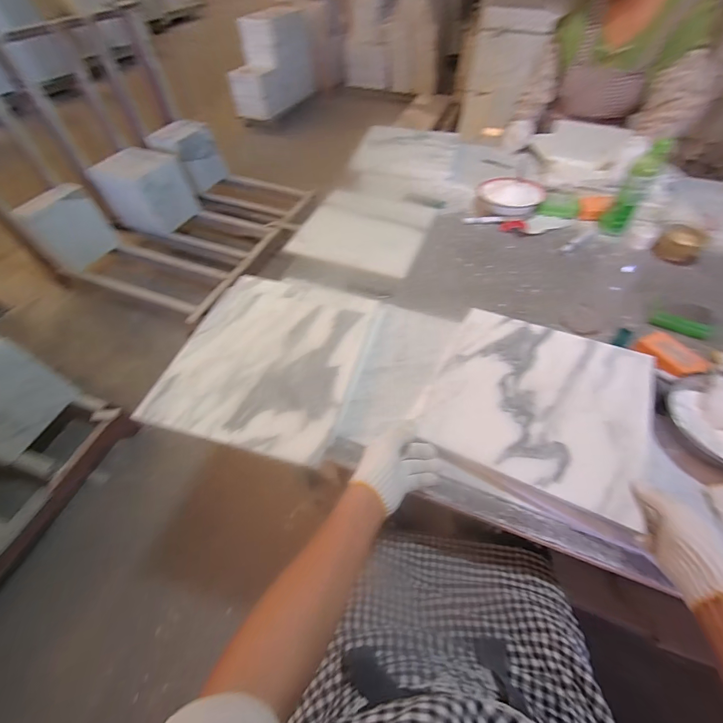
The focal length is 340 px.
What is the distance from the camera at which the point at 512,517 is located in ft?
1.566

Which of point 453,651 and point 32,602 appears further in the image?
point 32,602

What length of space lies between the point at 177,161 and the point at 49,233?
70.1 centimetres

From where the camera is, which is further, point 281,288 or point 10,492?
point 10,492

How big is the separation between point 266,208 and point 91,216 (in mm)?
941

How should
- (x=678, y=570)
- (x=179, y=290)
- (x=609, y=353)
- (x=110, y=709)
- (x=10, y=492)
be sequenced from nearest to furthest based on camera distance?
(x=678, y=570) < (x=609, y=353) < (x=110, y=709) < (x=10, y=492) < (x=179, y=290)

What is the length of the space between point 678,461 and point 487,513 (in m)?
0.293

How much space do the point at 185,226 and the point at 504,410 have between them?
2.047 meters

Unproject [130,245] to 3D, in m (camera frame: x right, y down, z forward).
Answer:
(-1.227, -0.616, 1.823)

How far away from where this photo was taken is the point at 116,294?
1.675 metres

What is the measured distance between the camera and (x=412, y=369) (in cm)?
60.3

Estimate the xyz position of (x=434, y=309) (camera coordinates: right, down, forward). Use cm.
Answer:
(14.4, -10.3, 67.7)

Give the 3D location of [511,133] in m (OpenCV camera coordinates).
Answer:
(0.467, -0.712, 1.071)

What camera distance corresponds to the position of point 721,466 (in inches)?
19.03

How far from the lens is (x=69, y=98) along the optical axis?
159.2cm

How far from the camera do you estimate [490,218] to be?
882 mm

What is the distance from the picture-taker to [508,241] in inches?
33.91

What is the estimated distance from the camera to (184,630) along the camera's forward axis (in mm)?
1016

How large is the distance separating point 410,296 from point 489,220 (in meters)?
0.366

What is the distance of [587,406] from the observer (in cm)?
51.7

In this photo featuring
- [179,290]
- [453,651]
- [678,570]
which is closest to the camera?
[678,570]

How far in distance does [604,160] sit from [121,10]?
2.431 metres

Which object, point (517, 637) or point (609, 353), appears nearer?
point (517, 637)
